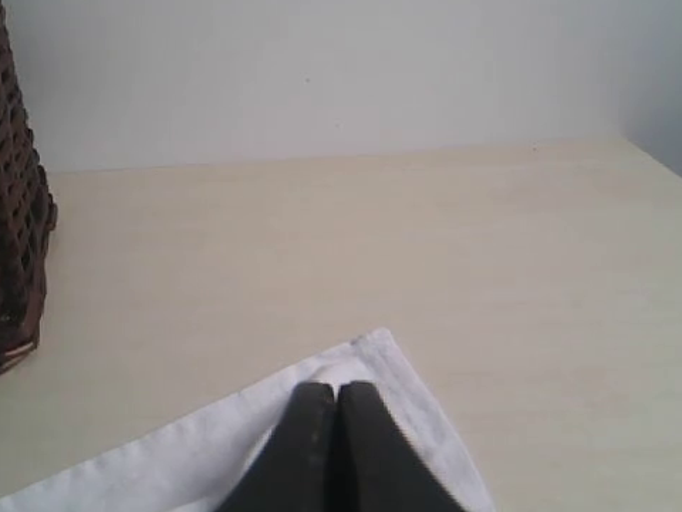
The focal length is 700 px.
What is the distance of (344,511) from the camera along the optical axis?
0.325 feet

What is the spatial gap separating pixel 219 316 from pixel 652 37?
47.7 centimetres

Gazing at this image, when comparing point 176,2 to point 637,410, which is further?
point 176,2

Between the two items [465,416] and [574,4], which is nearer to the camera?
[465,416]

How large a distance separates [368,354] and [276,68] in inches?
11.62

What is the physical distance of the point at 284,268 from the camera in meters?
0.51

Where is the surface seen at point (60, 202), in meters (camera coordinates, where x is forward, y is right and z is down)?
(0.582, -0.234, -0.044)

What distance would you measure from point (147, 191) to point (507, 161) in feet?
1.10

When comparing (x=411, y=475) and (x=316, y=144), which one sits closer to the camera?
(x=411, y=475)

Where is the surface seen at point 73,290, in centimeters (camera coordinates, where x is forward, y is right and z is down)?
(47.6, -18.2, 2.4)

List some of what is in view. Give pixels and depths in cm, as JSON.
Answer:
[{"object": "shirt", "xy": [162, 492], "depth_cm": 33.4}, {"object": "pale wall", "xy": [306, 39], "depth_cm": 59.2}]

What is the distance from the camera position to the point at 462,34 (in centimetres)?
61.4

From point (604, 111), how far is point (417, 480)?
0.67m

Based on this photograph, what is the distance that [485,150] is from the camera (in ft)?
2.27

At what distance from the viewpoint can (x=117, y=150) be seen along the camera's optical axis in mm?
627

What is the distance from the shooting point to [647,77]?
2.206 ft

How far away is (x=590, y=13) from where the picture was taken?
62.2cm

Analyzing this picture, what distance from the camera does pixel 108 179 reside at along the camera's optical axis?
0.62 m
